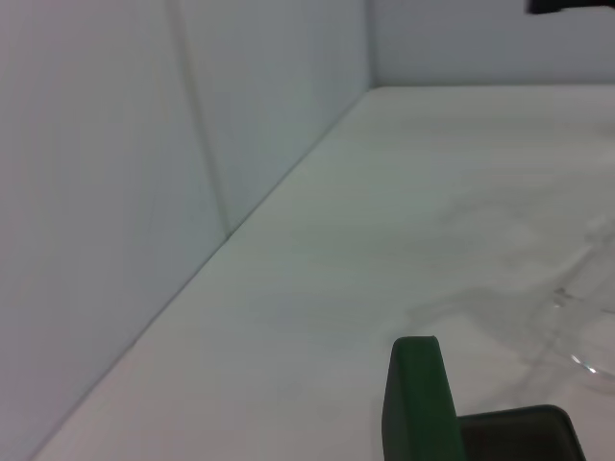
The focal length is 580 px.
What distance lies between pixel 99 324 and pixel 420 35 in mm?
539

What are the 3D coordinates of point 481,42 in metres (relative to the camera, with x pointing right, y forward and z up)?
(0.219, 0.717, 0.232)

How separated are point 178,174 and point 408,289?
0.200 metres

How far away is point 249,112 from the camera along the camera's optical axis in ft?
1.795

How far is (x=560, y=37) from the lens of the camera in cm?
68.3

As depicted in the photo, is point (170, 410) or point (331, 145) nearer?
point (170, 410)

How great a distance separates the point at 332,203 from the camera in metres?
0.566

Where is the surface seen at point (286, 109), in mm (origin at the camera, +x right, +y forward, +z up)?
(-15, 612, 129)

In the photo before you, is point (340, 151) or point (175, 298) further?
point (340, 151)

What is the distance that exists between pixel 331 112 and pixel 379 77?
0.115 meters

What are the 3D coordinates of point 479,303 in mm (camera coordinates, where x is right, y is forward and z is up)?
(124, 411, -49)

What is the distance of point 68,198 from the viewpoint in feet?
1.208

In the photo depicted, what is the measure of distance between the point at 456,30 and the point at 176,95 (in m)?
0.415

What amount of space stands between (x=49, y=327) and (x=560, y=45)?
0.625 meters

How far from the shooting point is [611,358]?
0.348 m

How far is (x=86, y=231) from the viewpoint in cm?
38.3

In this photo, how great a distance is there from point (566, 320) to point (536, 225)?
0.115 meters

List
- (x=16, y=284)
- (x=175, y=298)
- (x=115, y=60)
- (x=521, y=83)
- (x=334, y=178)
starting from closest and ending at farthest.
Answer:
(x=16, y=284) < (x=115, y=60) < (x=175, y=298) < (x=334, y=178) < (x=521, y=83)

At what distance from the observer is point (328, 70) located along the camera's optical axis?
27.31 inches

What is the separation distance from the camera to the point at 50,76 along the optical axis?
13.99 inches

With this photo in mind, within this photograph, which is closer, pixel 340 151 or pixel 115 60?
pixel 115 60

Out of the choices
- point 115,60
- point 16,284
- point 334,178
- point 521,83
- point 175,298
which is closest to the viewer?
point 16,284

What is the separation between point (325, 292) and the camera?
1.487 ft
